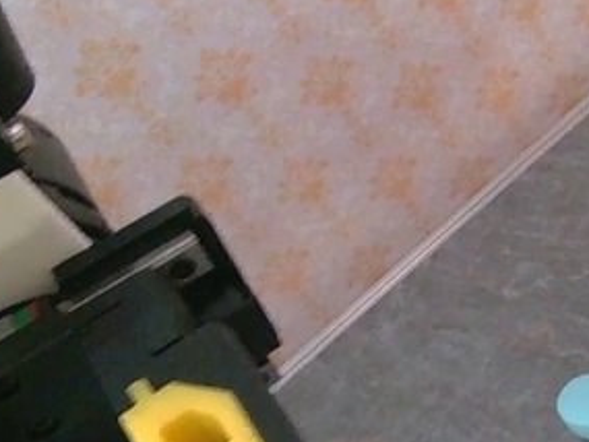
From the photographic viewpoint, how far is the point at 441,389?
2.019ft

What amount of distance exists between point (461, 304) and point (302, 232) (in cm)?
19.2

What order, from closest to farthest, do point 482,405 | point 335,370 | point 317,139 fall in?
point 482,405
point 335,370
point 317,139

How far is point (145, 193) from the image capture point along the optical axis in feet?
2.400

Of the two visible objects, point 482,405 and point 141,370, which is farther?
point 482,405

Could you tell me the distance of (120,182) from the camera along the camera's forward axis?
2.365ft

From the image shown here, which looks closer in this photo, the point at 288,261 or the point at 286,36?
the point at 286,36

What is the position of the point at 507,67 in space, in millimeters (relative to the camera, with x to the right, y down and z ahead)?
(217, -158, 813)

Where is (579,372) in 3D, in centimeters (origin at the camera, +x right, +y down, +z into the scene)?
(20.1, 10.8, 54.6)

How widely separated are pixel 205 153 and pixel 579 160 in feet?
1.101

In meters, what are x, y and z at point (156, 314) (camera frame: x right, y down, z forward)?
(-0.027, 0.019, 0.166)

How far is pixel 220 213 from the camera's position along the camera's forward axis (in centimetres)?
76.1

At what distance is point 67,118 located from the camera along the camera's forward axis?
2.262ft

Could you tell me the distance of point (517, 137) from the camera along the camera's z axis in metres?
0.848

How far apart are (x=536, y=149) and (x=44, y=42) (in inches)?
17.24

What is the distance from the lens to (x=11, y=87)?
23.2cm

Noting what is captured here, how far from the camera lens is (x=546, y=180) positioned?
0.720 metres

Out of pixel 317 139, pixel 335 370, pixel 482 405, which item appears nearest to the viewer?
pixel 482 405

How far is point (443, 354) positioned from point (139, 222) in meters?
0.491

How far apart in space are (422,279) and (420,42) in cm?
22.8

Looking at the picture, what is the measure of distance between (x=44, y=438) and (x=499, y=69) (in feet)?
2.339

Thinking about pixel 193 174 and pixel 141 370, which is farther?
pixel 193 174

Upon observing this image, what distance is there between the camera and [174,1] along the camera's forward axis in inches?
27.04
